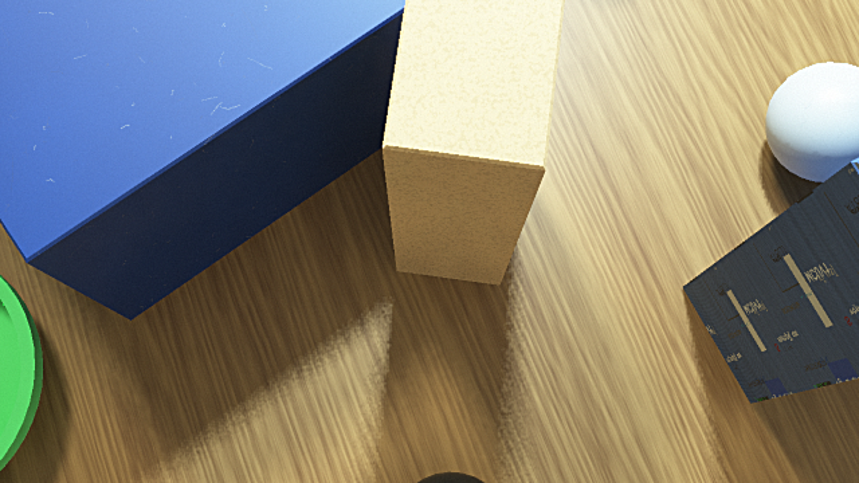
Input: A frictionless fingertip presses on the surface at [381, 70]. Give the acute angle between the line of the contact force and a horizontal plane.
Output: 0°
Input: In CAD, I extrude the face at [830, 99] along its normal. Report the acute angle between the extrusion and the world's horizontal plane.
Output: 68°
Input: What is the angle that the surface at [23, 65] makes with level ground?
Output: 0°
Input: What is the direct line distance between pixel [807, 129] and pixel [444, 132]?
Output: 166 mm
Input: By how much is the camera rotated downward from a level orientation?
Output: 76°
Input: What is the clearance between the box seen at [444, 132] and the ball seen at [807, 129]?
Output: 89 mm
